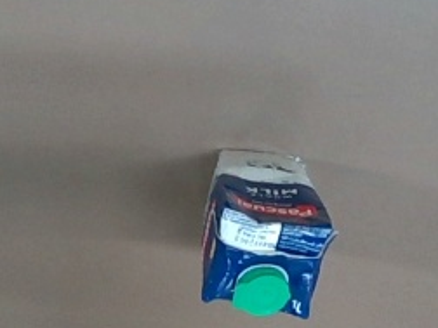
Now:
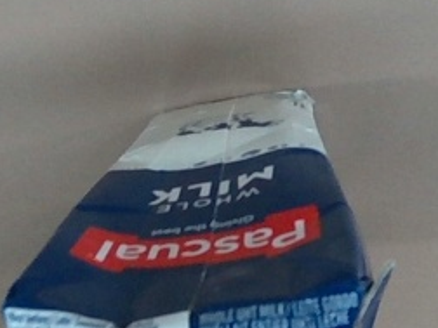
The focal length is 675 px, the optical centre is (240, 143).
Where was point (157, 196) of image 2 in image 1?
[248, 189]
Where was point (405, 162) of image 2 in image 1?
[340, 208]
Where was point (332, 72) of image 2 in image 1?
[316, 153]
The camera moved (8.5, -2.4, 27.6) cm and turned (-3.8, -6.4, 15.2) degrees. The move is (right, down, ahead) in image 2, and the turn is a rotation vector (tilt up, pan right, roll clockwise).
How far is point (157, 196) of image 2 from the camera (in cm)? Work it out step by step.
Same point in image 1: (248, 189)
Lens distortion: small
With the camera's turn undone = (248, 189) rotated by (3.8, 6.4, -15.2) degrees = (329, 131)
Shift in x = 329 − 157 = 172 px
Pixels from centre = 329 − 240 = 89 px
Depth = (focal length × move right − pixels from centre × move ahead) / shift = (675 × 8.5 − 89 × 27.6) / 172 = (5737.5 − 2456.4) / 172 = 3281.1 / 172 = 19.1 cm
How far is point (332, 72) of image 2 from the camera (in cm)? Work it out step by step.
Same point in image 1: (316, 153)
Lens distortion: small
With the camera's turn undone = (316, 153) rotated by (3.8, 6.4, -15.2) degrees = (387, 78)
Shift in x = 387 − 332 = 55 px
Pixels from centre = 387 − 240 = 147 px
Depth = (focal length × move right − pixels from centre × move ahead) / shift = (675 × 8.5 − 147 × 27.6) / 55 = (5737.5 − 4057.2) / 55 = 1680.3 / 55 = 30.6 cm
